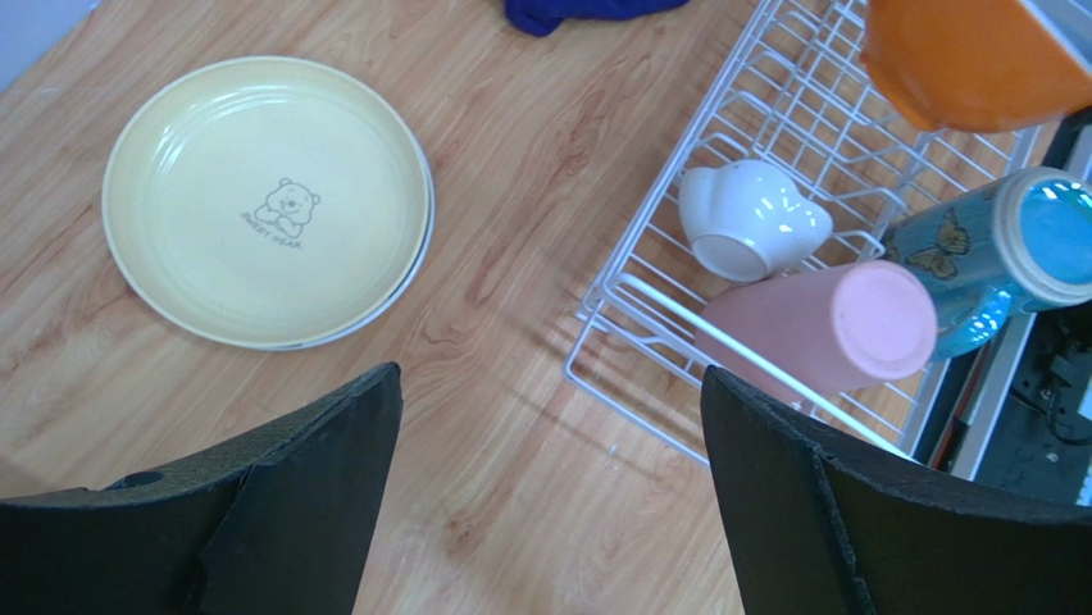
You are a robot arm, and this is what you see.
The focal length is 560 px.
The mug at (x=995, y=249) lands on which side, right or left, if the image is flipped top-to-bottom?
right

Would the rack at (x=794, y=112) be cut away before the middle if you cropped the photo bit by bit from its left side?
no

